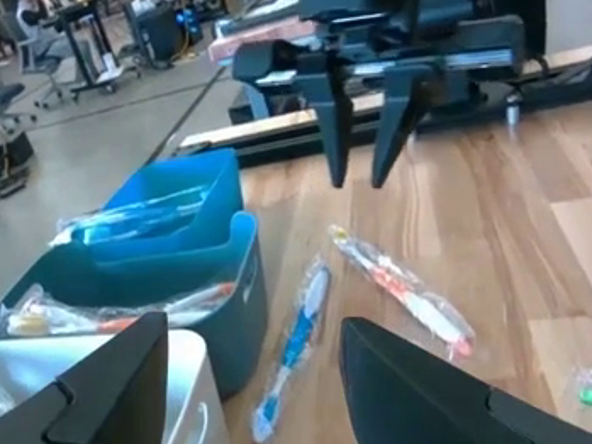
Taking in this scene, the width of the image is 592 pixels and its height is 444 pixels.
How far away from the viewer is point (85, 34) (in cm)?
534.8

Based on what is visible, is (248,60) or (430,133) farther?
(430,133)

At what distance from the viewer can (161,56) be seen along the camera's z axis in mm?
5493

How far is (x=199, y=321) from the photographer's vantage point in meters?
0.33

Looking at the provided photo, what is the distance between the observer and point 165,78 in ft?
17.01

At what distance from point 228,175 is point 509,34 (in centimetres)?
30.2

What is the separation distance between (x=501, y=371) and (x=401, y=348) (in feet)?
0.93

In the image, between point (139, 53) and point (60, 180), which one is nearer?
point (60, 180)

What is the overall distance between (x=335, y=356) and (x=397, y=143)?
150mm

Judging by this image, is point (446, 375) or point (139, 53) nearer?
point (446, 375)

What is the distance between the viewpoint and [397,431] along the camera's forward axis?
0.271 ft

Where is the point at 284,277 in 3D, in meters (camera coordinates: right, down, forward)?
(-0.012, 0.049, 0.489)

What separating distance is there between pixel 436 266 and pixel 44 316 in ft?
1.01

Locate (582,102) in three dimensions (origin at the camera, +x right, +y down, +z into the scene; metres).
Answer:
(0.303, -0.127, 0.652)

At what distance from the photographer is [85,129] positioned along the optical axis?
464.2 cm

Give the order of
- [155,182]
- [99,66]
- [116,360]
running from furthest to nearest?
1. [99,66]
2. [155,182]
3. [116,360]

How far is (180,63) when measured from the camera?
215.18 inches

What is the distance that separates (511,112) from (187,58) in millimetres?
5335

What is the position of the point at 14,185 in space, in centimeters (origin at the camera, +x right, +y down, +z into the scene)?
(-209.6, -28.1, 385.1)

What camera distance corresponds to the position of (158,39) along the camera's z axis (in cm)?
541.3

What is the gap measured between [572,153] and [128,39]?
5707mm

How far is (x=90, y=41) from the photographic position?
539.4 cm

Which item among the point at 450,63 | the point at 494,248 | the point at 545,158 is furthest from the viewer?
the point at 545,158
